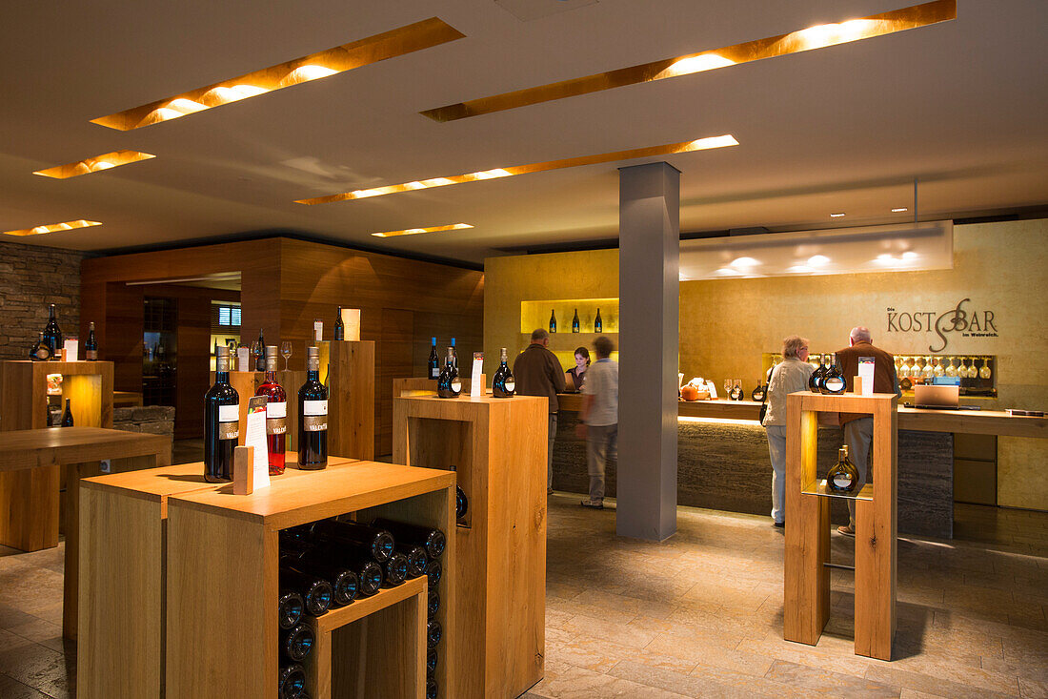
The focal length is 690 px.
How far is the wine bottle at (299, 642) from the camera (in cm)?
175.9
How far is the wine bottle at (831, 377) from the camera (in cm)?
356.4
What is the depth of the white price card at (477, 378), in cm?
297.3
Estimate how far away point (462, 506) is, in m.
2.670
